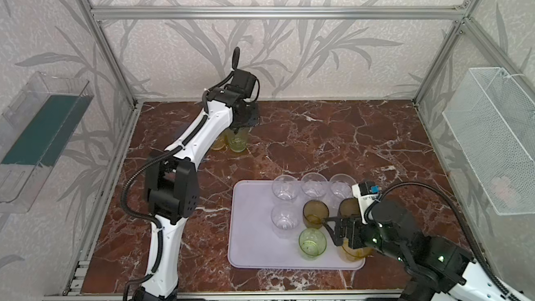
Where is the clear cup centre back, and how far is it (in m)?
(314, 185), 0.937 m
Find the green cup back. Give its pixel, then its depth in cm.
(312, 241), 86.2 cm
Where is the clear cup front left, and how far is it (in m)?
(285, 187), 0.927 m
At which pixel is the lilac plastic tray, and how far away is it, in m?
(264, 229), 0.893 m
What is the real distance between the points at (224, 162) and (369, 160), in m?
0.51
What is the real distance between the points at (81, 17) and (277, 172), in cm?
80.2
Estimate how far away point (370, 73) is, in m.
1.20
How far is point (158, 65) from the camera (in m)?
1.15
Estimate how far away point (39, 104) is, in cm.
77.5
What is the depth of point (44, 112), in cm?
75.8
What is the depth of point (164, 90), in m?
1.25
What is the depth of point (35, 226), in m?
0.76
